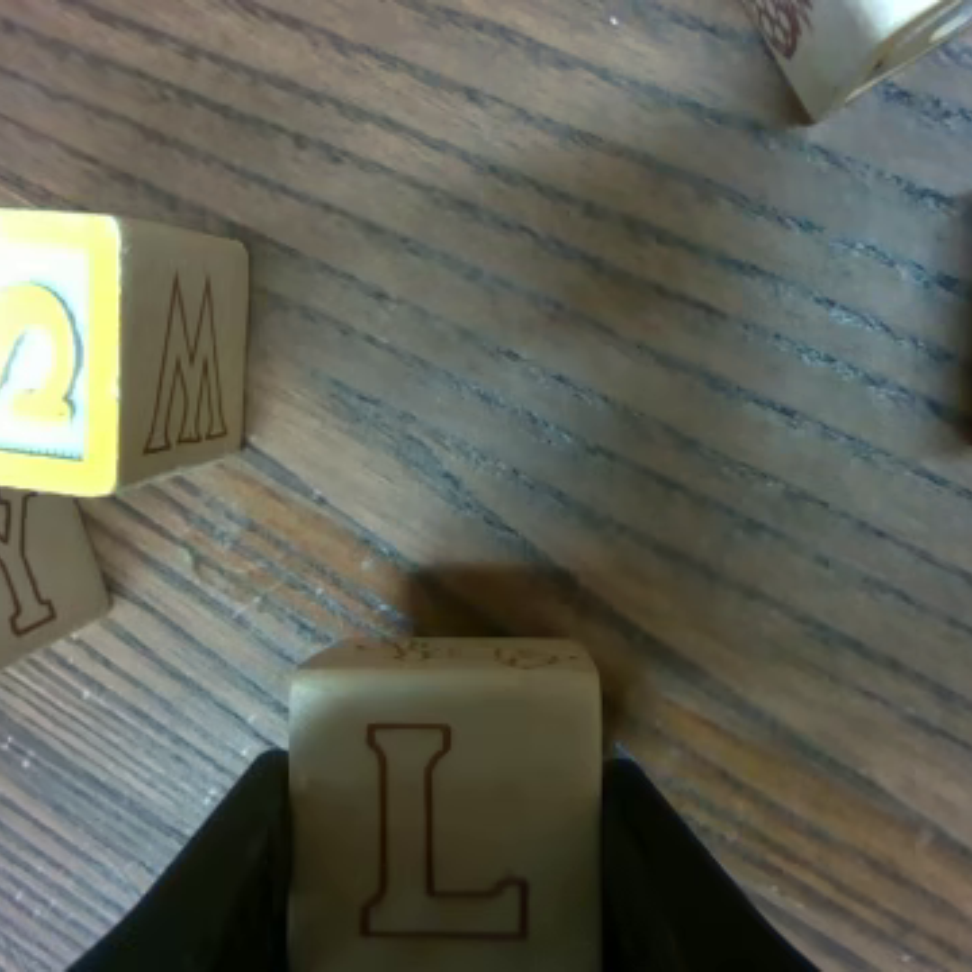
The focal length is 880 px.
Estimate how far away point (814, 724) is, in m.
0.115
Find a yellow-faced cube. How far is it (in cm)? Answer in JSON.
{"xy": [60, 314], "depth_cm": 9.3}
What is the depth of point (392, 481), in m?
0.121
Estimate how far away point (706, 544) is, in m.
0.114
